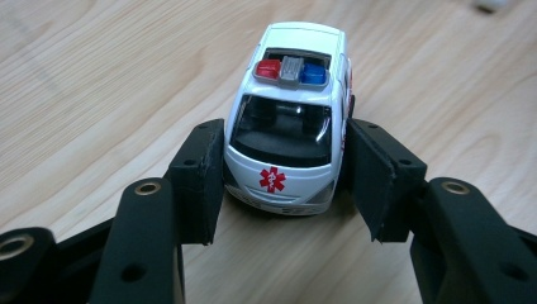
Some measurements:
Prompt: How broad is the small white toy ambulance car at pixel (x=293, y=104)? Give it in mm.
Response: Roughly 37 mm

Prompt: How long would the small white toy ambulance car at pixel (x=293, y=104) be if I held it up to a ruler? Give it in mm.
Response: Roughly 68 mm

Prompt: What is the distance between the camera and the small white toy ambulance car at pixel (x=293, y=104)? Give it in mm.
Response: Roughly 87 mm

